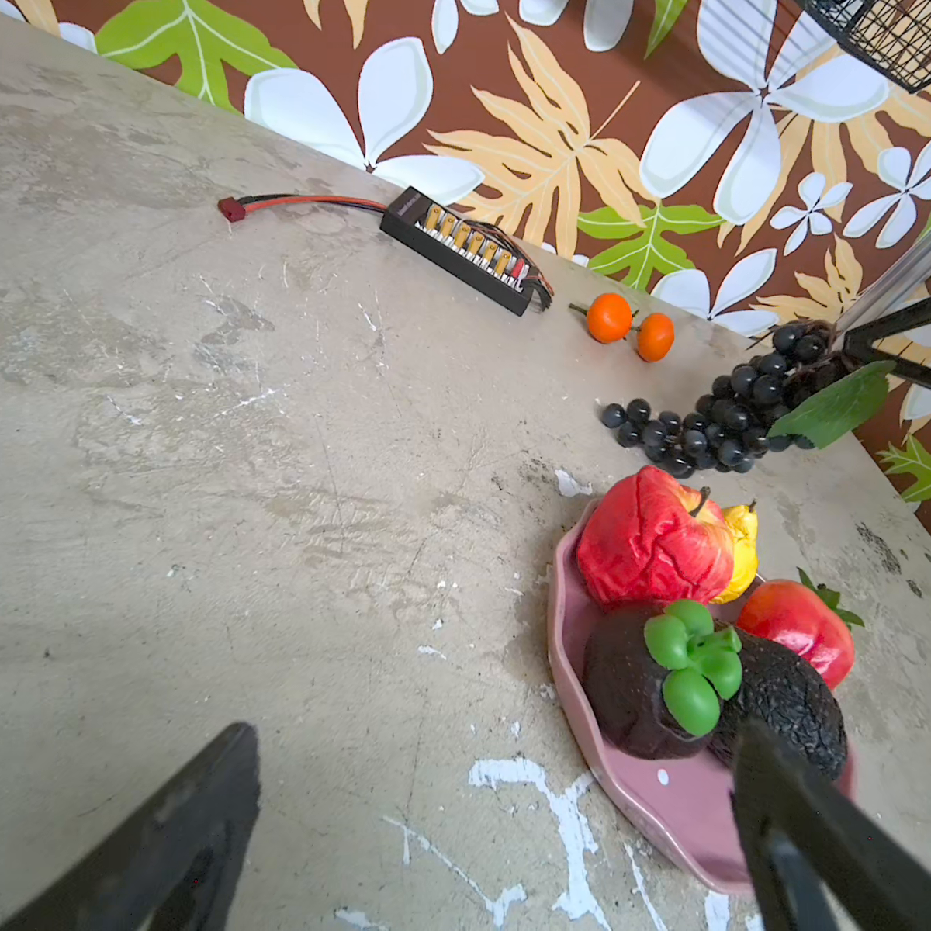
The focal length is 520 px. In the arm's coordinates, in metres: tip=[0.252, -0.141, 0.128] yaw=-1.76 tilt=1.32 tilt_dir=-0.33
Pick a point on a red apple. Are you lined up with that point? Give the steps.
Red apple: pixel (658, 538)
Spot straight below the gripper: (323, 882)
Offset right in the picture: about 0.110 m
Offset up in the picture: about 0.120 m
Picture right, in the arm's axes = (cos(yaw), sin(yaw)) = (cos(-1.76), sin(-1.76)) = (-0.188, -0.982)
Picture up, in the arm's axes = (-sin(yaw), cos(yaw)) = (0.982, -0.188)
Move = offset right * picture right + offset up * picture up = 0.110 * (-0.188, -0.982) + 0.120 * (0.982, -0.188) = (0.097, -0.131) m
Goal = tip + move = (0.252, -0.141) + (0.097, -0.131) = (0.349, -0.272) m
Length of the move = sqrt(0.097^2 + (-0.131)^2) = 0.163 m
Lined up (within 0.02 m)? 0.163 >= 0.02, so no
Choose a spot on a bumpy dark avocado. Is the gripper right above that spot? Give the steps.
Bumpy dark avocado: pixel (787, 696)
Spot straight below the gripper: (323, 882)
Offset right in the picture: about 0.174 m
Offset up in the picture: about 0.066 m
Picture right, in the arm's axes = (cos(yaw), sin(yaw)) = (cos(-1.76), sin(-1.76)) = (-0.188, -0.982)
Picture up, in the arm's axes = (-sin(yaw), cos(yaw)) = (0.982, -0.188)
Move = offset right * picture right + offset up * picture up = 0.174 * (-0.188, -0.982) + 0.066 * (0.982, -0.188) = (0.032, -0.183) m
Goal = tip + move = (0.252, -0.141) + (0.032, -0.183) = (0.284, -0.324) m
Length of the move = sqrt(0.032^2 + (-0.183)^2) = 0.186 m
Lined up (within 0.02 m)? 0.186 >= 0.02, so no
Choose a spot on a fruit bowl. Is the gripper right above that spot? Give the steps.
Fruit bowl: pixel (668, 797)
Spot straight below the gripper: (323, 882)
Offset right in the picture: about 0.143 m
Offset up in the picture: about 0.038 m
Picture right, in the arm's axes = (cos(yaw), sin(yaw)) = (cos(-1.76), sin(-1.76)) = (-0.188, -0.982)
Picture up, in the arm's axes = (-sin(yaw), cos(yaw)) = (0.982, -0.188)
Move = offset right * picture right + offset up * picture up = 0.143 * (-0.188, -0.982) + 0.038 * (0.982, -0.188) = (0.010, -0.148) m
Goal = tip + move = (0.252, -0.141) + (0.010, -0.148) = (0.262, -0.289) m
Length of the move = sqrt(0.010^2 + (-0.148)^2) = 0.148 m
Lined up (within 0.02 m)? 0.148 >= 0.02, so no
